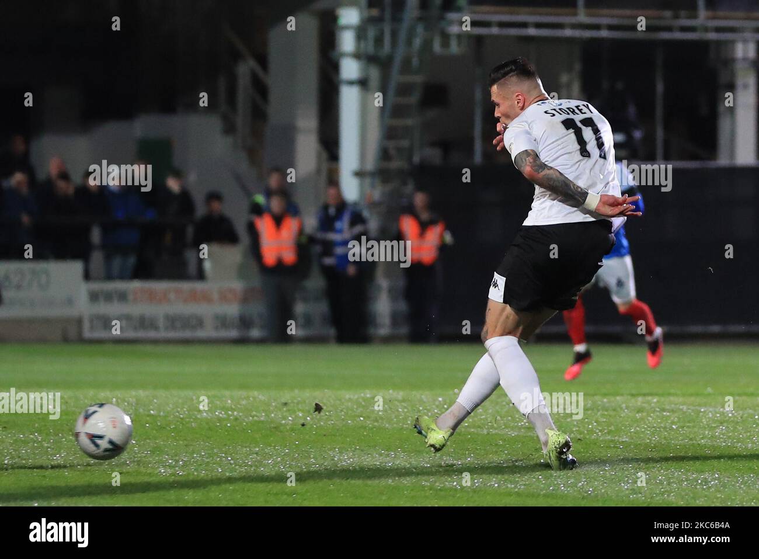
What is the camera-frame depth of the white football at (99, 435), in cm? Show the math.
Opposite edges: (74, 431), (133, 431)
Physical size across the line of sight ≈ 30.5 cm
Apparent size = 133 - 74 = 59 px
Focal length ≈ 1320 px
Distance from the camera = focal length × physical size / apparent size = 1320 × 30.5 / 59 = 682.4 cm
